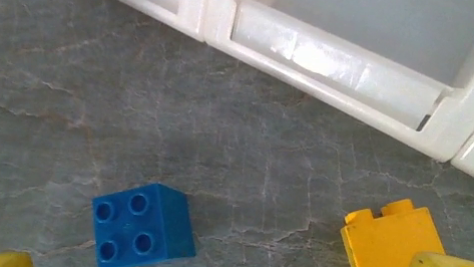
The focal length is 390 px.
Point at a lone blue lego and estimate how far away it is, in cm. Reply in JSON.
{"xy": [142, 226], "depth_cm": 16.3}
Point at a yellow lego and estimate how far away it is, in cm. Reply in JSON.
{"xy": [391, 260], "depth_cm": 14.4}
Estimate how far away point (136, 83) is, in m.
0.23
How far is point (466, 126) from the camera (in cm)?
14.0
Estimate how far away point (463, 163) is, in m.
0.15
